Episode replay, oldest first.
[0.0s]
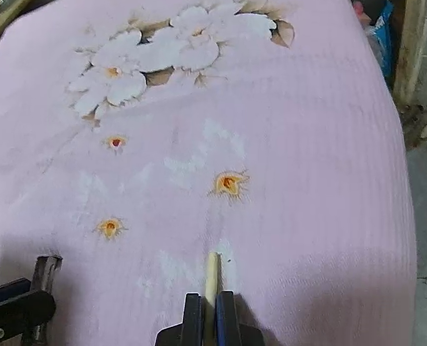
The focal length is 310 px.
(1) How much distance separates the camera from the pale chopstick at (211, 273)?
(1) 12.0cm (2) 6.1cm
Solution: (1) 12.0cm
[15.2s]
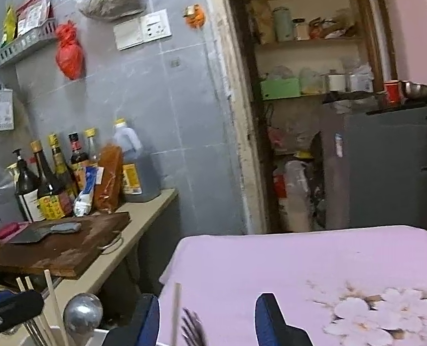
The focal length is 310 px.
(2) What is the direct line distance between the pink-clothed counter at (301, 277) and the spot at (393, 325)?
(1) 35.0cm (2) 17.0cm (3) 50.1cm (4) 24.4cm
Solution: (2) 17.0cm
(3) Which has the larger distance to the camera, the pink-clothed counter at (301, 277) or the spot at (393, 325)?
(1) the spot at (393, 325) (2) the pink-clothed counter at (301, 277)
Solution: (2) the pink-clothed counter at (301, 277)
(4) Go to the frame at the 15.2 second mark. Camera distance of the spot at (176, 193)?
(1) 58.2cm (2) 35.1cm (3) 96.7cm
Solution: (3) 96.7cm
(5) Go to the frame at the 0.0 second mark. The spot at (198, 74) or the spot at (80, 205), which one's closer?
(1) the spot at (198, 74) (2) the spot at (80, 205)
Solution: (2) the spot at (80, 205)
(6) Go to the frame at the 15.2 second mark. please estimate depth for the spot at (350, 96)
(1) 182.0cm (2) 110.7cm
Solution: (1) 182.0cm
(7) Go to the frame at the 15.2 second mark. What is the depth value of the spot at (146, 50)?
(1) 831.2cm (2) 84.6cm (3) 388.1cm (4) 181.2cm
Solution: (2) 84.6cm
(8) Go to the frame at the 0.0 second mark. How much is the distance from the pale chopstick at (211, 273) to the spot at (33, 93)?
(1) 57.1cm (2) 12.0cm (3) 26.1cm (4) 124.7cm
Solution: (3) 26.1cm
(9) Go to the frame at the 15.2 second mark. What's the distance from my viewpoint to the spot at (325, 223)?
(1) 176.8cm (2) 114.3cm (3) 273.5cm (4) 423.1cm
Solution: (1) 176.8cm
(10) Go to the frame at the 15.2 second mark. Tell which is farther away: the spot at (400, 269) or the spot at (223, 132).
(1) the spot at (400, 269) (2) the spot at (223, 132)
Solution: (2) the spot at (223, 132)
